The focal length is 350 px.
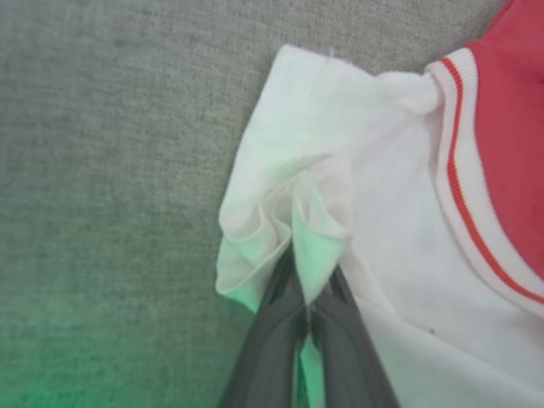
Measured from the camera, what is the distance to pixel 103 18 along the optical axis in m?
0.089

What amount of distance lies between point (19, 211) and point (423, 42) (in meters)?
0.128

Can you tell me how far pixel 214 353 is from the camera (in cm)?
8.7

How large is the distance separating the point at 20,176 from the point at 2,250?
0.017 metres

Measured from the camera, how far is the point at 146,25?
0.091m

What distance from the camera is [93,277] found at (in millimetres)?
84

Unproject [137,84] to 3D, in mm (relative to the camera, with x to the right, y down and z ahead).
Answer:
(-33, -30, 89)

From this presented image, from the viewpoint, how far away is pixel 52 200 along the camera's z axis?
8.3cm

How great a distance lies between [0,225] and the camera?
0.081m

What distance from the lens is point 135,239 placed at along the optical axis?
0.086 metres

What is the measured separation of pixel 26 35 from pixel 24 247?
0.050 meters

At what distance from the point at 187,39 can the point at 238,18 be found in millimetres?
16

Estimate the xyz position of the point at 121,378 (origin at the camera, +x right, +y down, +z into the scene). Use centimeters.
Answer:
(-3.4, 4.0, 8.4)

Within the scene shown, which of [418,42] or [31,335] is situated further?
[418,42]

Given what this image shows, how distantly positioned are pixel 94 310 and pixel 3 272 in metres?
0.020

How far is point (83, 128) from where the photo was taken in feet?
0.281

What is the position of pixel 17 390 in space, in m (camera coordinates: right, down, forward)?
(-0.054, 0.040, 0.079)

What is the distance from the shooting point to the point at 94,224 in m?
0.085

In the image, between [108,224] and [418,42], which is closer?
[108,224]

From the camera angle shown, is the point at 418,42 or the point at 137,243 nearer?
the point at 137,243
